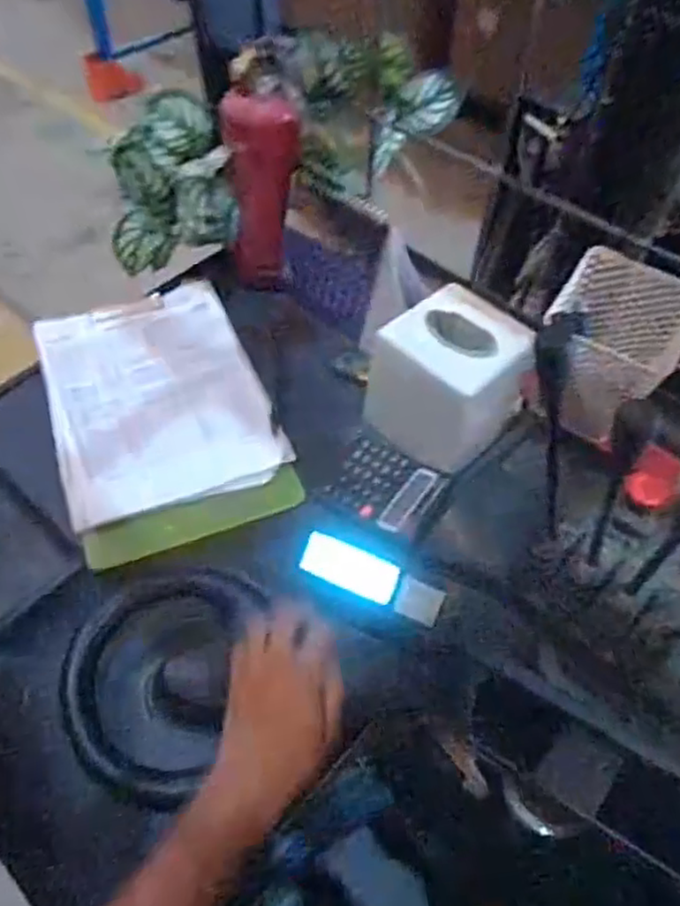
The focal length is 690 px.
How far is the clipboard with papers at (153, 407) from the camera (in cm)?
76.4
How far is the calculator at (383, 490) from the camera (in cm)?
71.4
